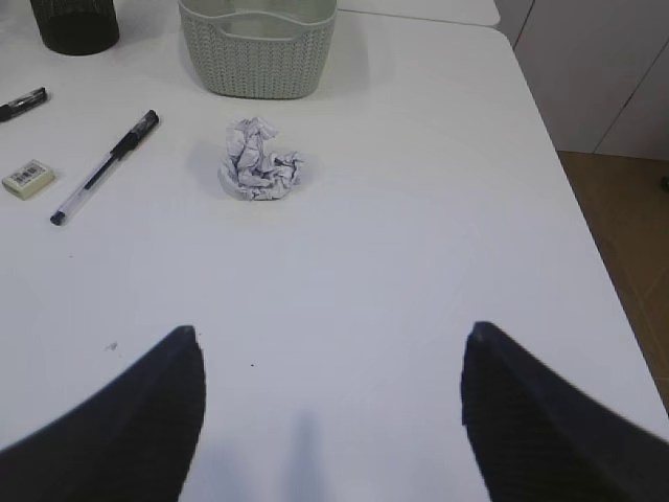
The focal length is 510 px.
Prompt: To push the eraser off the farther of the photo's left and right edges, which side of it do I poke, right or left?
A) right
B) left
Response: B)

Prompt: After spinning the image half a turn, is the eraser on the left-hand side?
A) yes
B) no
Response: B)

